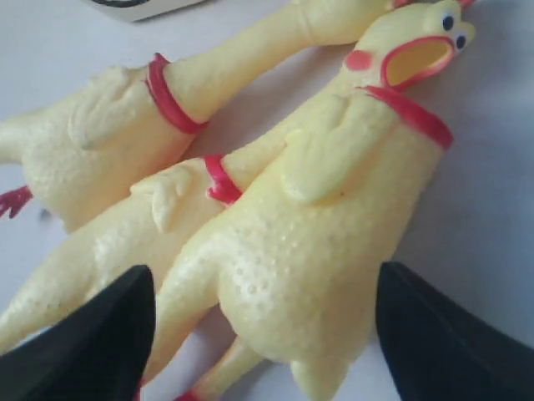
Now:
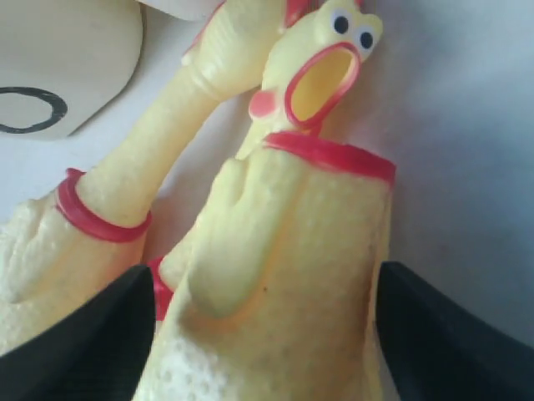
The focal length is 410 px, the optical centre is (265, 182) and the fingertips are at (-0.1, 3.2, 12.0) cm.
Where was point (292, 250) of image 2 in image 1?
[371, 174]
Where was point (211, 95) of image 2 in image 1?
[307, 37]
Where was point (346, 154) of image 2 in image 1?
[429, 120]
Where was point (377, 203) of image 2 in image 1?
[435, 164]
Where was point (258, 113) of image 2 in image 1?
[351, 66]
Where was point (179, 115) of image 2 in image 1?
[273, 43]
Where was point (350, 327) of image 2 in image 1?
[394, 239]
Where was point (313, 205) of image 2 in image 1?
[394, 148]
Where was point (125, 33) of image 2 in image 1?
out of view
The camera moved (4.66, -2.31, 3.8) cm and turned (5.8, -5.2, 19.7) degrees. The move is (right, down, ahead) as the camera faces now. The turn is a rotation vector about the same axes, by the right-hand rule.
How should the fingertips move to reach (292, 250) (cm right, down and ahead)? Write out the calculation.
Match in image 1: (371, 174)
Lens distortion: small
Without the rotation = (371, 174) rotated by (-5.8, 5.2, -19.7) degrees = (409, 172)
Shift in x = 409 − 292 = 117 px
Pixels from centre = 409 − 265 = 144 px
Depth = (focal length × move right − pixels from centre × move ahead) ÷ shift = (410 × 4.66 − 144 × 3.8) ÷ 117 = (1910.6 − 547.2) ÷ 117 = 1363.4 ÷ 117 = 11.7 cm
Right of the camera = (x − centre x) × depth ÷ focal length = (292 − 265) × 11.7 ÷ 410 = 0.8 cm
Down from the camera = (y − centre y) × depth ÷ focal length = (250 − 182) × 11.7 ÷ 410 = 1.9 cm
From the fingertips = (right, down, depth) − fingertips = (0.8, 1.9, 11.7) − (-0.1, 3.2, 12.0) = (0.9, -1.3, -0.3) cm
If I closed now, would that point be between the fingertips? maybe
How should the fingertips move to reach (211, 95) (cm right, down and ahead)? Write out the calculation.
Match in image 1: (307, 37)
Lens distortion: small
Without the rotation = (307, 37) rotated by (-5.8, 5.2, -19.7) degrees = (299, 69)
Shift in x = 299 − 211 = 88 px
Pixels from centre = 299 − 265 = 34 px
Depth = (focal length × move right − pixels from centre × move ahead) ÷ shift = (410 × 4.66 − 34 × 3.8) ÷ 88 = (1910.6 − 129.2) ÷ 88 = 1781.4 ÷ 88 = 20.2 cm
Right of the camera = (x − centre x) × depth ÷ focal length = (211 − 265) × 20.2 ÷ 410 = -2.7 cm
Down from the camera = (y − centre y) × depth ÷ focal length = (95 − 182) × 20.2 ÷ 410 = -4.3 cm
From the fingertips = (right, down, depth) − fingertips = (-2.7, -4.3, 20.2) − (-0.1, 3.2, 12.0) = (-2.6, -7.5, 8.2) cm
If I closed now, would that point be between the fingertips? no
